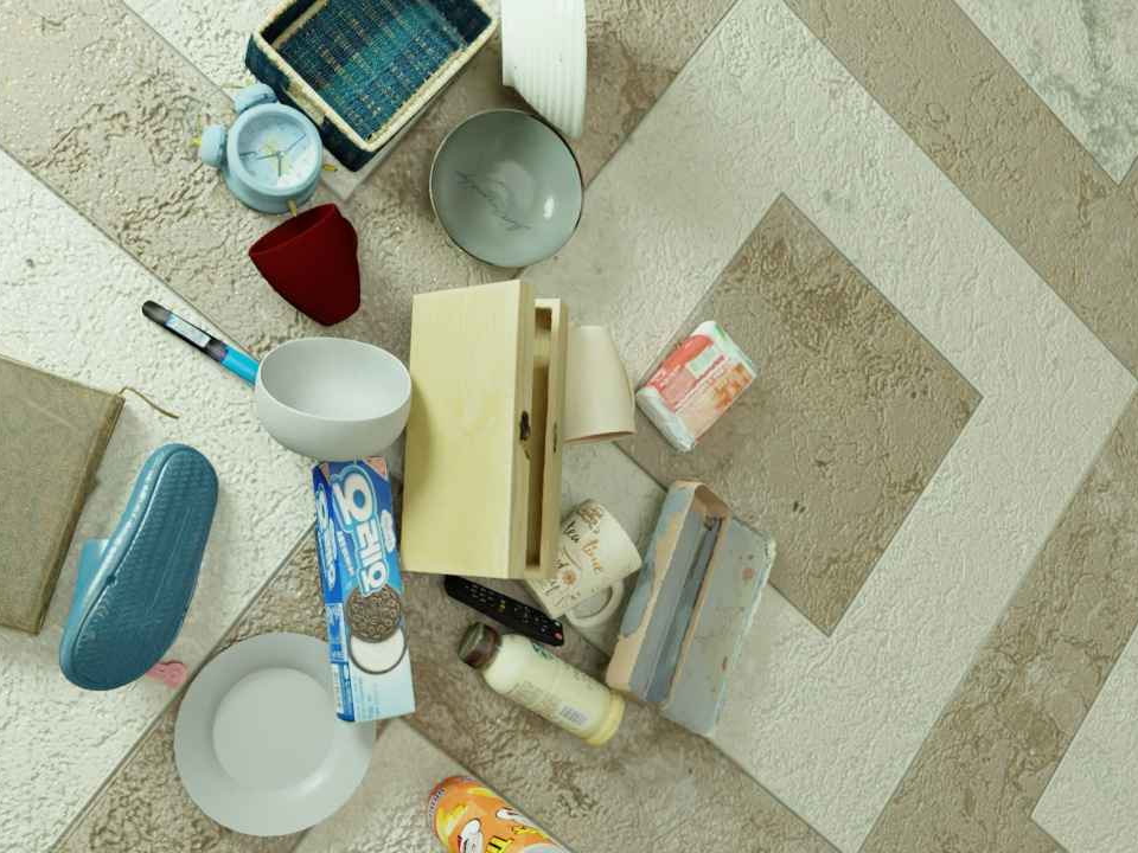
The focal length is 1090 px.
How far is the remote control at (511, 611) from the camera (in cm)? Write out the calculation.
Edge pixels: (443, 582), (564, 638)
Actual size parallel to the image plane ≈ 12.3 cm
Size in the image = √((564 - 443)² + (638 - 582)²) = 133 px
Depth = focal length × actual size / size in the image = 1090 × 12.3 / 133 = 100.8 cm
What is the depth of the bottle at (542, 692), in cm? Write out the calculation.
Edge pixels: (462, 637), (620, 726)
Actual size parallel to the image plane ≈ 16.8 cm
Size in the image = √((620 - 462)² + (726 - 637)²) = 181 px
Depth = focal length × actual size / size in the image = 1090 × 16.8 / 181 = 101.2 cm
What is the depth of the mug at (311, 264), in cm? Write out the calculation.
Edge pixels: (282, 222), (352, 315)
Actual size parallel to the image plane ≈ 10.3 cm
Size in the image = √((352 - 282)² + (315 - 222)²) = 116 px
Depth = focal length × actual size / size in the image = 1090 × 10.3 / 116 = 96.8 cm
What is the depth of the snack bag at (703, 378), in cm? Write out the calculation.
Edge pixels: (735, 343), (657, 428)
Actual size parallel to the image plane ≈ 11.6 cm
Size in the image = √((735 - 657)² + (428 - 343)²) = 115 px
Depth = focal length × actual size / size in the image = 1090 × 11.6 / 115 = 109.9 cm
